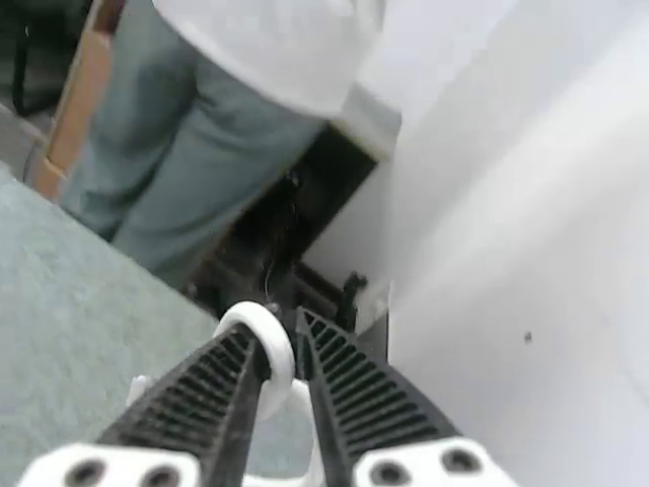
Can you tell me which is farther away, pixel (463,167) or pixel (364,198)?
pixel (364,198)
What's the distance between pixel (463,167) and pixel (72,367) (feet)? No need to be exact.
about 4 ft
